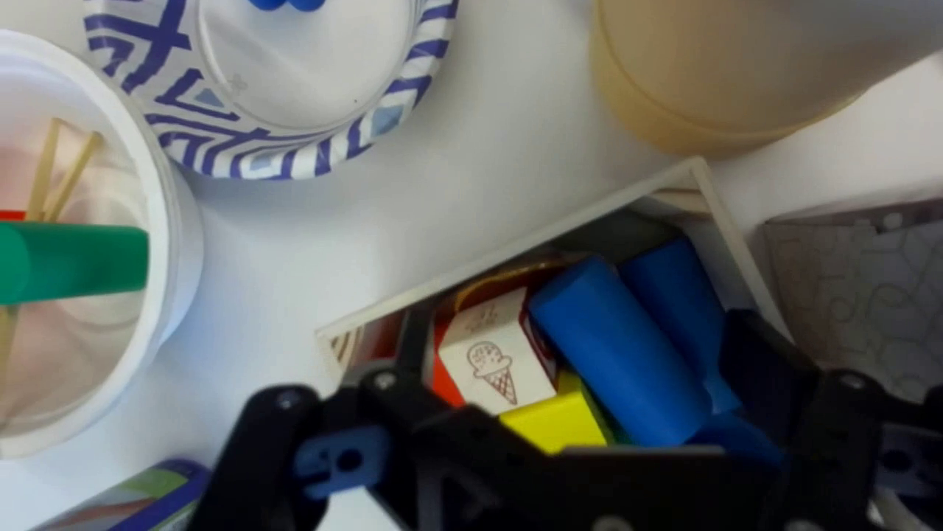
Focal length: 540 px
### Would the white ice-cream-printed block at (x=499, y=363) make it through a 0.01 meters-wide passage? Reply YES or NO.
NO

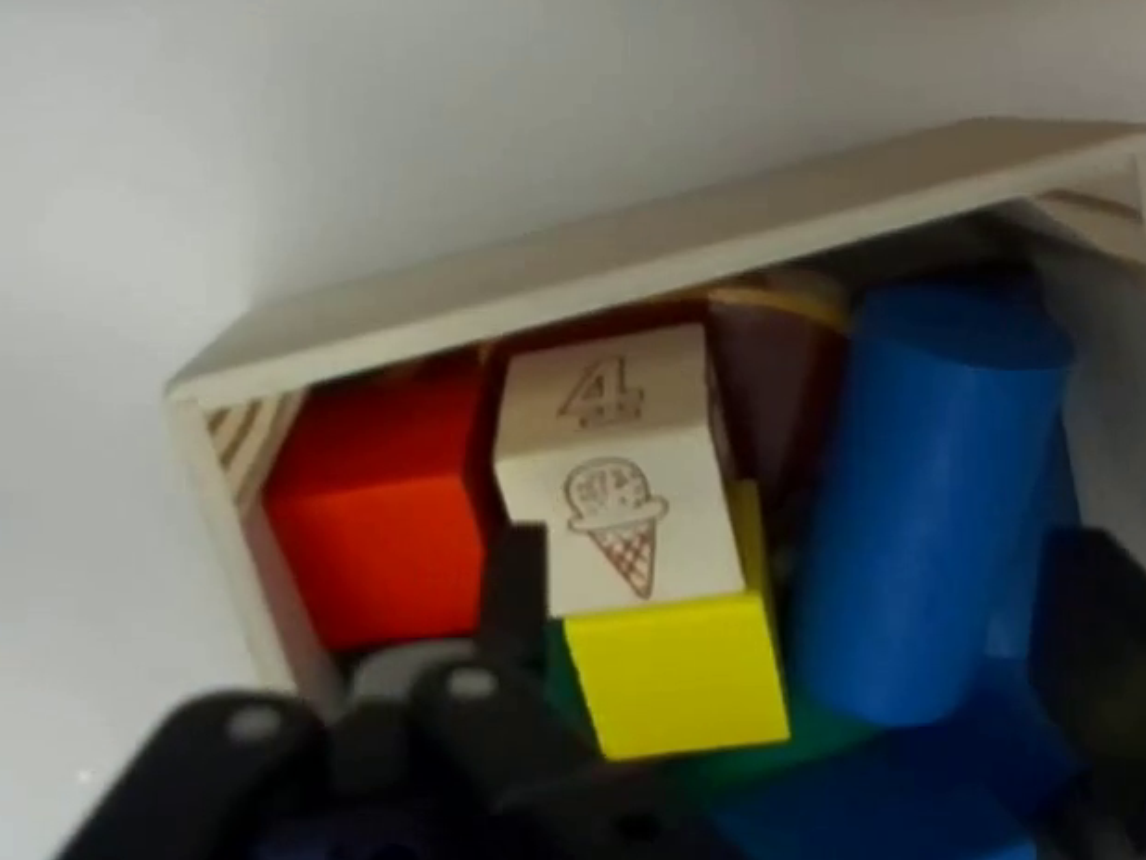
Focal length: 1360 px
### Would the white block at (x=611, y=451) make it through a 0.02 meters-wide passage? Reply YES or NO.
NO

